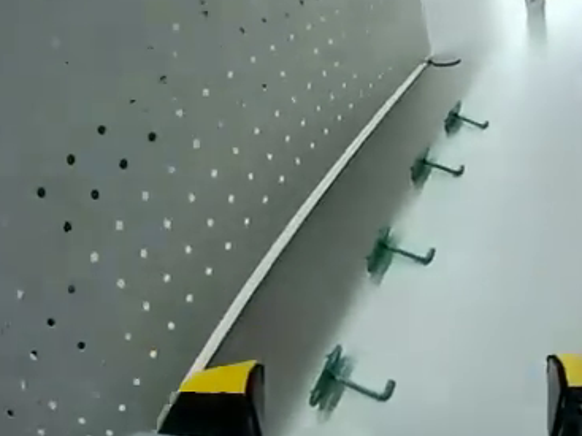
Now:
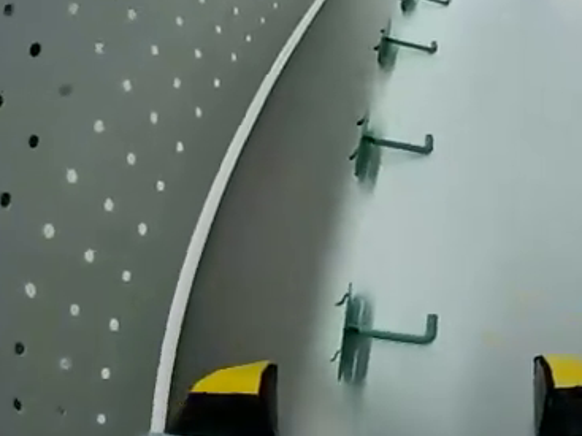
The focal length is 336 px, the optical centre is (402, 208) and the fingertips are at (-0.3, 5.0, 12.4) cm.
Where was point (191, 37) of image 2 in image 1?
[261, 135]
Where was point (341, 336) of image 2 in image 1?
[321, 376]
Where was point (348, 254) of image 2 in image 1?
[347, 329]
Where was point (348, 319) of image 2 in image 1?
[330, 367]
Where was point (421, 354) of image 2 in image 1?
[379, 407]
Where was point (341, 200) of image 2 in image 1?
[353, 290]
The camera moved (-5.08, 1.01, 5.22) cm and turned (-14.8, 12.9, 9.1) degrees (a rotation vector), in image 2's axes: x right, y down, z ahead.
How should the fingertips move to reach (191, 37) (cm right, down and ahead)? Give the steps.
In image 1: (261, 135)
Lens distortion: too large to triangulate
Depth ≈ 14.8 cm
Right of the camera ≈ -12.3 cm
Down from the camera ≈ -9.9 cm
From the fingertips = (right, down, depth) - fingertips = (-12.3, -9.9, 14.8) - (-0.3, 5.0, 12.4) = (-12.0, -14.9, 2.4) cm
Between the fingers? no
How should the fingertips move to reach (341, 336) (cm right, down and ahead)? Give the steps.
In image 1: (321, 376)
Lens distortion: large, but it has little effect on this depth
With the camera's turn undone = (321, 376) rotated by (14.8, -12.9, -9.1) degrees = (268, 302)
Shift in x = 268 - 341 = -73 px
Pixels from centre = 268 - 402 = -134 px
Depth = (focal length * move right - pixels from centre * move ahead) / shift = (336 * (-5.08) - (-134) * 5.22) / (-73) = (-1706.88 - (-699.48)) / (-73) = -1007.4 / (-73) = 13.8 cm
Right of the camera ≈ -2.7 cm
Down from the camera ≈ 5.6 cm
From the fingertips = (right, down, depth) - fingertips = (-2.7, 5.6, 13.8) - (-0.3, 5.0, 12.4) = (-2.4, 0.6, 1.4) cm
Between the fingers? maybe
